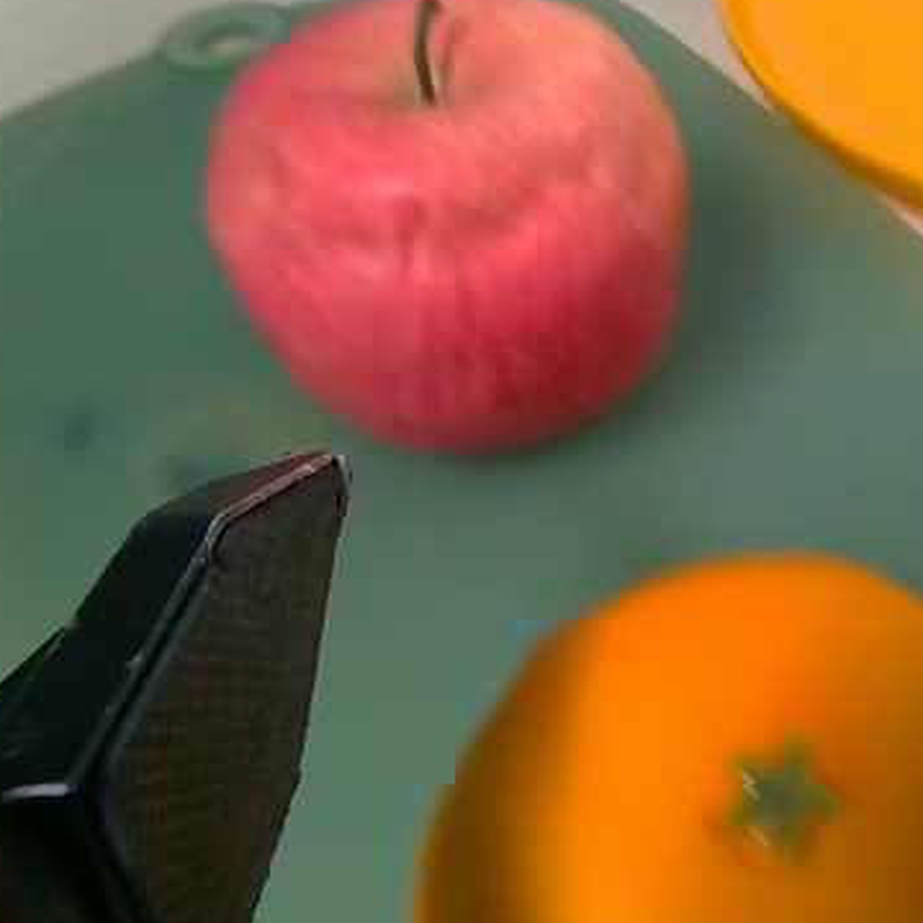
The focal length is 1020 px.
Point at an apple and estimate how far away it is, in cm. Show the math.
Location: (448, 222)
Endpoints: (206, 219), (685, 219)
Size in the image = 685 − 206 = 479 px
Physical size ≈ 7.3 cm
Depth = focal length × physical size / size in the image = 1020 × 7.3 / 479 = 15.5 cm
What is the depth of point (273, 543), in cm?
8.0
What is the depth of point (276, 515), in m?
0.081
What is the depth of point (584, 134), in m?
0.147
